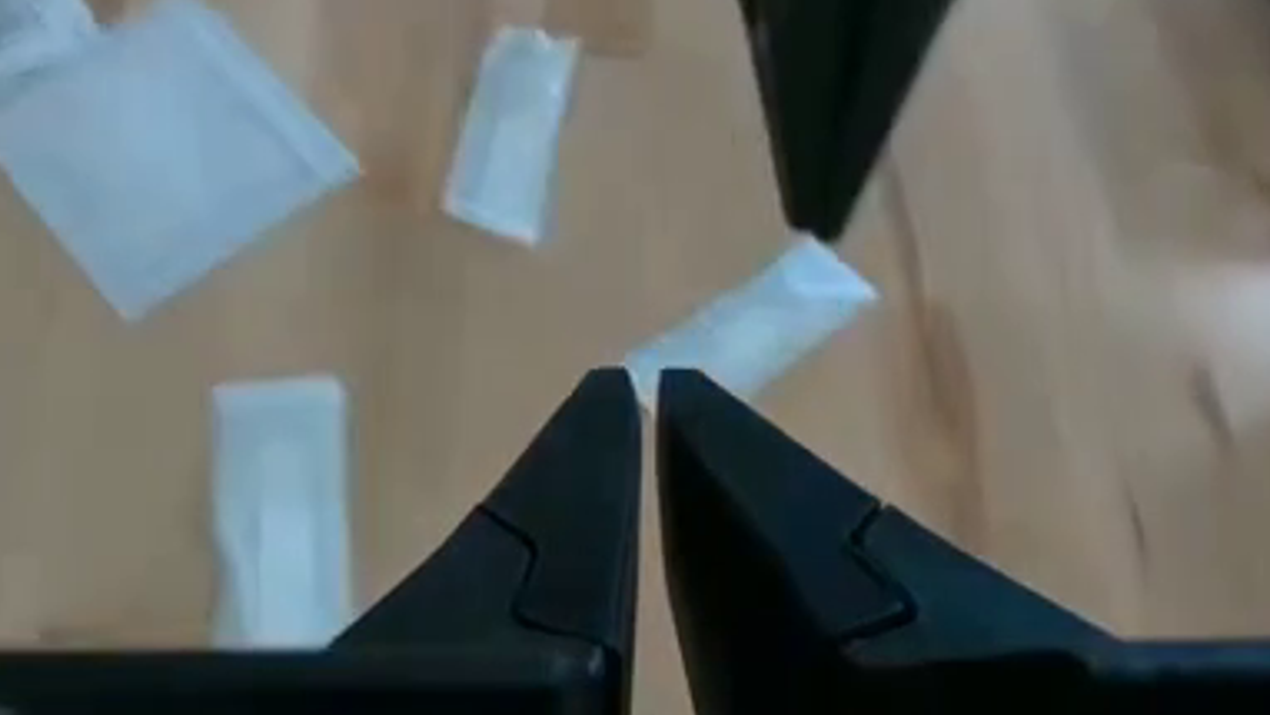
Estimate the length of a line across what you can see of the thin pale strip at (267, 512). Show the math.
Real size ≈ 2.4 cm
Edge pixels: (214, 512), (347, 512)
Apparent size = 347 − 214 = 133 px
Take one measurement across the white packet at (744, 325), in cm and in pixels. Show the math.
Real size ≈ 2.2 cm
Edge pixels: (722, 292), (778, 375)
Apparent size = √((778 − 722)² + (375 − 292)²) = 100 px
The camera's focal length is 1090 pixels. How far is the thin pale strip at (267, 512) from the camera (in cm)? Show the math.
Depth = focal length × real size / apparent size = 1090 × 2.4 / 133 = 19.7 cm
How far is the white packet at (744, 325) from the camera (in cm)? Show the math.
Depth = focal length × real size / apparent size = 1090 × 2.2 / 100 = 24.0 cm
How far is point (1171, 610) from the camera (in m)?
0.226
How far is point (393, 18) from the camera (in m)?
0.266
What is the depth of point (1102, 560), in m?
0.228
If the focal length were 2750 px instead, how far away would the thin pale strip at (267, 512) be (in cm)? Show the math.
Depth = focal length × real size / apparent size = 2750 × 2.4 / 133 = 49.6 cm
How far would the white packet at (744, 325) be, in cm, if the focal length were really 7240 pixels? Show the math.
Depth = focal length × real size / apparent size = 7240 × 2.2 / 100 = 159.3 cm
